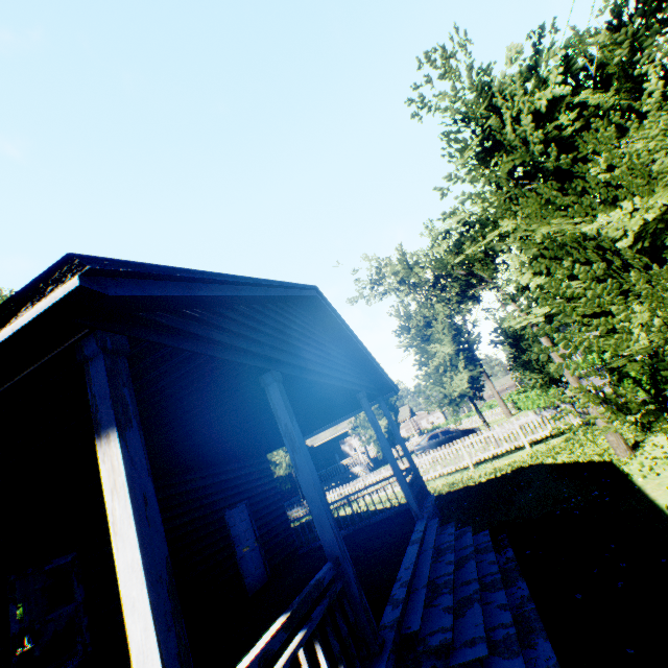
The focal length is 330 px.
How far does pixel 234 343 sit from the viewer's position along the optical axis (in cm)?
417

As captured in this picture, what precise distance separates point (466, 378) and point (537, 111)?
50.0 feet

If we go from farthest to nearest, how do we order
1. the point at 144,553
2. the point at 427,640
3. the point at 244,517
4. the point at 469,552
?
the point at 244,517 > the point at 469,552 > the point at 427,640 > the point at 144,553

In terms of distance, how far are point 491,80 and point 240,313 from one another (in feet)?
13.9

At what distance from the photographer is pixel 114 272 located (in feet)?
6.72

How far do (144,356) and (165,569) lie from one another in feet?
5.64

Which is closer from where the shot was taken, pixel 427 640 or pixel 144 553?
pixel 144 553

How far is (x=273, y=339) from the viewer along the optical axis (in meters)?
5.41

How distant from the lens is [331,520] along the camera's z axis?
13.4 ft

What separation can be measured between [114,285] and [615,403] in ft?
13.8

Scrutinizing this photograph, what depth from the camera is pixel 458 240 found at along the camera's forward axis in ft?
16.8

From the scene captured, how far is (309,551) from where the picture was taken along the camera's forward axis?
36.3 feet

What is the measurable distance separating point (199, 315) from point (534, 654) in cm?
551

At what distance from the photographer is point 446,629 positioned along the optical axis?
3.99 meters

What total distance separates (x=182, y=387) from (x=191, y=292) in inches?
63.2

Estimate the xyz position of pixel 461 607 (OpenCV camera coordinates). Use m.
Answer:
(1.79, 3.84, 4.68)

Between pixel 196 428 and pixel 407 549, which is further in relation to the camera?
pixel 407 549

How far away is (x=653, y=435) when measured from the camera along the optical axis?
384 inches

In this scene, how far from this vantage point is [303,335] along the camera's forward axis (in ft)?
22.9

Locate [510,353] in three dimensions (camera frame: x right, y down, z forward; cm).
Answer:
(963, 105, 1817)

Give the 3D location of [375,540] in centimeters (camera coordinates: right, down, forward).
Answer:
(106, 530, 859)

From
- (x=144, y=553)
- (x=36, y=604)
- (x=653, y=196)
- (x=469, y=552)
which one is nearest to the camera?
(x=144, y=553)

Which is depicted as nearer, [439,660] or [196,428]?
[439,660]
